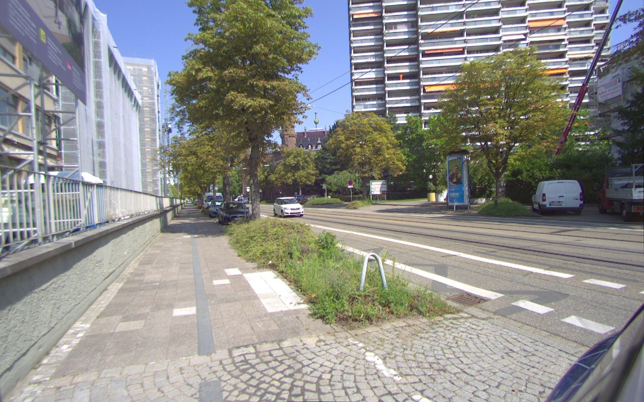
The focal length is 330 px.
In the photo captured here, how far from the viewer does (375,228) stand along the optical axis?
13.5 m

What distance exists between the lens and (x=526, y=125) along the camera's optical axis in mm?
20838

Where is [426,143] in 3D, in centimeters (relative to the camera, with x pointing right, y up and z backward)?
(1400, 667, -4303)

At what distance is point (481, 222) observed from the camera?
45.8 feet

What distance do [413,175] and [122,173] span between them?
43.3m

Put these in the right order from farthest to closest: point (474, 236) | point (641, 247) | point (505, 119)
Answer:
point (505, 119) → point (474, 236) → point (641, 247)

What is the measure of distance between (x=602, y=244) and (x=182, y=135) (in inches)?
934

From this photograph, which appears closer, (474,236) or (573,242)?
(573,242)

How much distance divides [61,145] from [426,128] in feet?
129

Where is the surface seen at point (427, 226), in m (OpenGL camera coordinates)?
(4.44, -1.13, -13.47)

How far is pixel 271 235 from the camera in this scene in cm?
876

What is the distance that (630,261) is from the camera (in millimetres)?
6153

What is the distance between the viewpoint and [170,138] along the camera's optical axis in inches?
938

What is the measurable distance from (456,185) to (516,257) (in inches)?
721

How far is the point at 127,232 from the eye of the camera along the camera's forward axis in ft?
24.4

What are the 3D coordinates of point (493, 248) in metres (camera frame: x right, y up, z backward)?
(4.30, -1.20, -8.16)

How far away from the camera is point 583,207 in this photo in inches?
756

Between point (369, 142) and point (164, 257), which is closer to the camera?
point (164, 257)

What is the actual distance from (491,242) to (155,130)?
231 feet

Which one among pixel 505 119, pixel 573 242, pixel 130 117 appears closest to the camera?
pixel 573 242

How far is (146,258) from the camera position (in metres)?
7.95

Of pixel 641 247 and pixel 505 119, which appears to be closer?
pixel 641 247

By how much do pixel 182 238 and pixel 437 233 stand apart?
897cm
